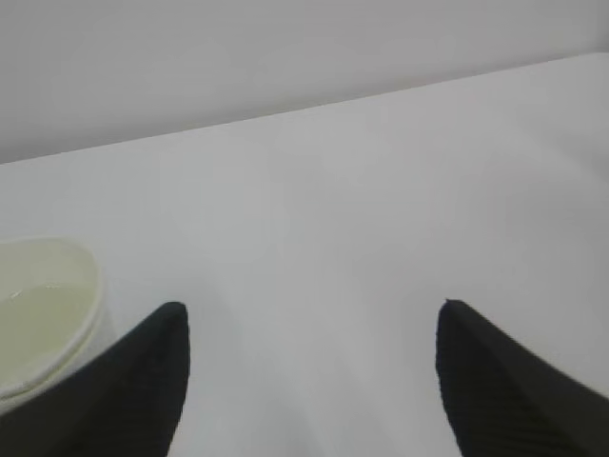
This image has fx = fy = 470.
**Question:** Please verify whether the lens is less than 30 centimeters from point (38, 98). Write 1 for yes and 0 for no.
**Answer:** 0

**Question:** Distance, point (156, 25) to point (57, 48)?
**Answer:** About 8.2 centimeters.

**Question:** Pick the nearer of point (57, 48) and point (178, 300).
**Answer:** Point (178, 300).

